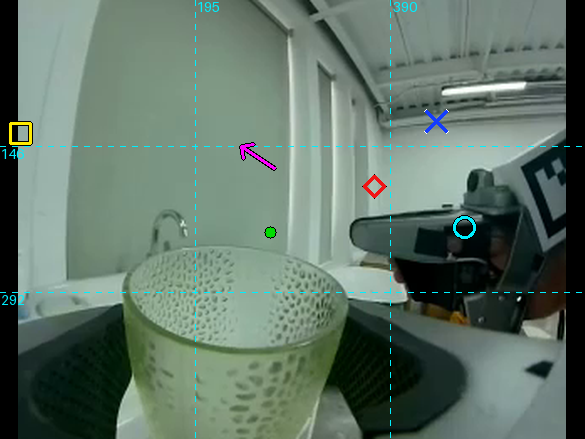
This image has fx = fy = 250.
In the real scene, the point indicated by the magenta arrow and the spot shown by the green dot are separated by 0.60 m, point to point.
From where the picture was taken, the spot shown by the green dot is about 1.67 m away.
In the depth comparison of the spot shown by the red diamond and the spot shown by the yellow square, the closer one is the spot shown by the yellow square.
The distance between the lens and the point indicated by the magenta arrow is 1.37 m.
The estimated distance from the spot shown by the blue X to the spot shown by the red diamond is 1.81 m.
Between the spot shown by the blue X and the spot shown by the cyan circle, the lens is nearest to the spot shown by the cyan circle.
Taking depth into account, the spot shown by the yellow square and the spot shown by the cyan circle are 0.83 m apart.
